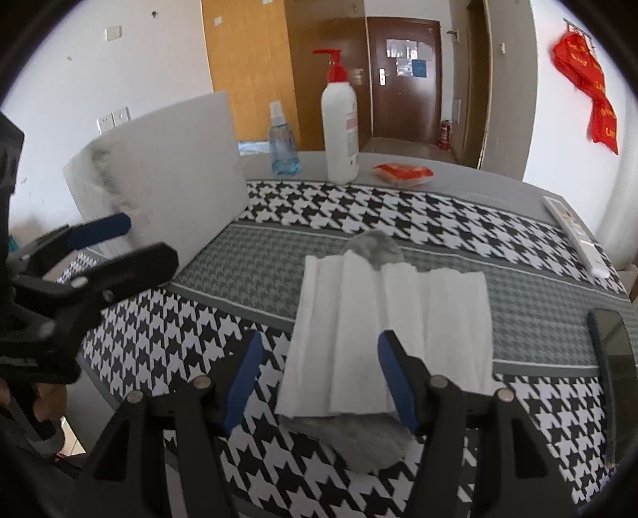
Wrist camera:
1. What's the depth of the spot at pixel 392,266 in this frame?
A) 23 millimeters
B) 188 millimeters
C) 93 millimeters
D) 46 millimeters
B
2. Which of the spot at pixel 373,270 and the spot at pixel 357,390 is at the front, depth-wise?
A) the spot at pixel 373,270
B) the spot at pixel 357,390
B
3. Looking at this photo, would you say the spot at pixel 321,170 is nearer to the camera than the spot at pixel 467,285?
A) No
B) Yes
A
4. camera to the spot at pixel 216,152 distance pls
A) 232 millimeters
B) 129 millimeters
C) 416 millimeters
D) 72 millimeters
A
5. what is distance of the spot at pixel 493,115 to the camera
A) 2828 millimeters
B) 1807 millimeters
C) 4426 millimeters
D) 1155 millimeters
D
